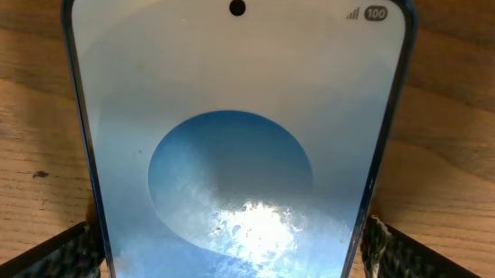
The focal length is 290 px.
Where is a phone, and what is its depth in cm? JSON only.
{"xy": [238, 73], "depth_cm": 6.6}
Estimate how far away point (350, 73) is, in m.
0.07
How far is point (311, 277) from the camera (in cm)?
9.1
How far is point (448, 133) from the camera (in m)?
0.08
